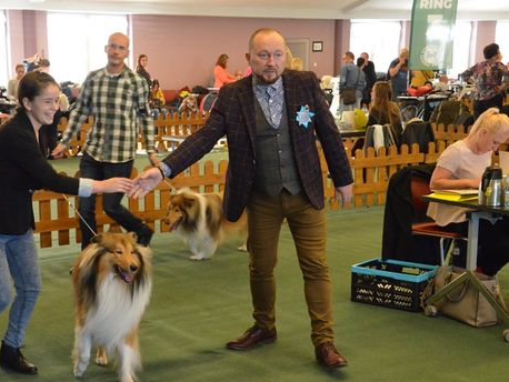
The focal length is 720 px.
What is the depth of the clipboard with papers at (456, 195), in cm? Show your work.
Edges: (428, 195), (478, 195)
Actual size ≈ 31.5 cm
Apparent size = 478 - 428 = 50 px
Distance = focal length × actual size / apparent size = 720 × 31.5 / 50 = 453.6 cm
